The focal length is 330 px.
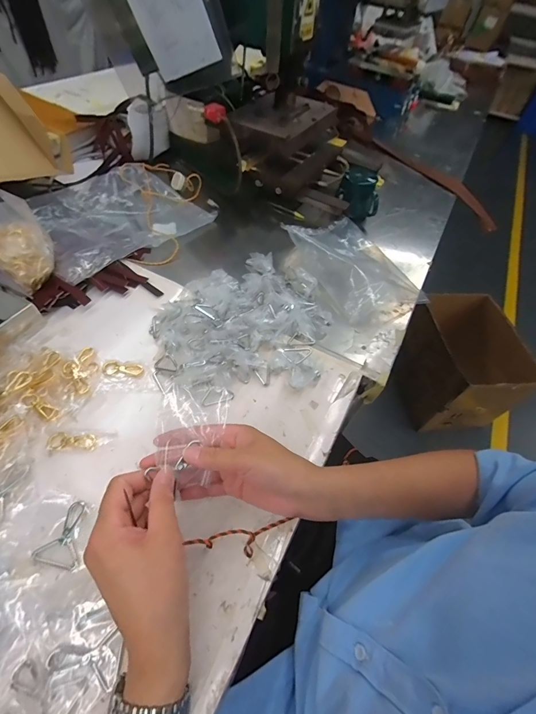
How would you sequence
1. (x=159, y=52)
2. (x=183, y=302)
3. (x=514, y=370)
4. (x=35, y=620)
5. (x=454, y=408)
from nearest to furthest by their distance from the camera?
(x=35, y=620) < (x=183, y=302) < (x=159, y=52) < (x=454, y=408) < (x=514, y=370)

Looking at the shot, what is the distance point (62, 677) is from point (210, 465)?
0.220m

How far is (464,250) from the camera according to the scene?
1.421m

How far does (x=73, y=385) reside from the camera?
46.2cm

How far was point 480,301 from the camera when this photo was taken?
4.261ft

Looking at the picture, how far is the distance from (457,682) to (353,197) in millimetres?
830

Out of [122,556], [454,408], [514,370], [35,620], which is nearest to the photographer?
[122,556]

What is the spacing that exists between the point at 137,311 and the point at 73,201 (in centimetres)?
32.1

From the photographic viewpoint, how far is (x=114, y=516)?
28.0 cm

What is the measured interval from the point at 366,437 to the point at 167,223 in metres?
1.157

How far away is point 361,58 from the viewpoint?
3.958 ft

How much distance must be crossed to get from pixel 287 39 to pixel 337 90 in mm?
793

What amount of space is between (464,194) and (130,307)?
3.164 feet

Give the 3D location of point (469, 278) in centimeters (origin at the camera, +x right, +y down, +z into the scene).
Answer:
(96.0, -37.5, 157.0)

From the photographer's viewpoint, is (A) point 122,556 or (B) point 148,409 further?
(B) point 148,409

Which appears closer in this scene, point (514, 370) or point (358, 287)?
point (358, 287)

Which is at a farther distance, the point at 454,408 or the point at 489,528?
the point at 454,408

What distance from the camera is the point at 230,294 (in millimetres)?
536

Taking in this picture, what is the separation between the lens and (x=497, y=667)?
0.203m

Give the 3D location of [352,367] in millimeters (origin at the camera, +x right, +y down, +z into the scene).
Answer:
(137, 16, 533)

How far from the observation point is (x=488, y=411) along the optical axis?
121.5 centimetres

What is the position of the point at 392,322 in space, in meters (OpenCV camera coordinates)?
(0.230, -0.064, 0.610)

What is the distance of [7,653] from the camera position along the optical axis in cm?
29.9
